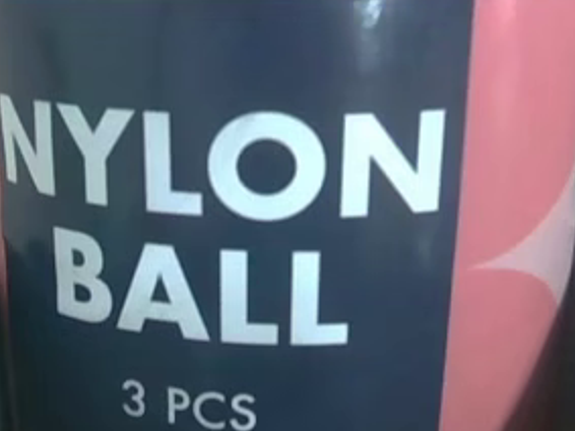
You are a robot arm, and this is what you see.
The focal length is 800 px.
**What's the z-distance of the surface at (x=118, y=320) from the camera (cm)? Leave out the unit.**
6.5

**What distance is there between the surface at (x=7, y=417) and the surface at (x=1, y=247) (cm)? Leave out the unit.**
1.9

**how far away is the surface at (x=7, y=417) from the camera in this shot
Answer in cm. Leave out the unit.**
7.9

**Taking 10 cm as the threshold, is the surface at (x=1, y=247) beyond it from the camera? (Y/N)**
N

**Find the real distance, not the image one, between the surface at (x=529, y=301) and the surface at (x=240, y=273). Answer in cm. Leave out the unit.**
2.6

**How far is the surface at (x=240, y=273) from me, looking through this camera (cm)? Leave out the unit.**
6.2

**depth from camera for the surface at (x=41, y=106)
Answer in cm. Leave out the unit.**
6.4

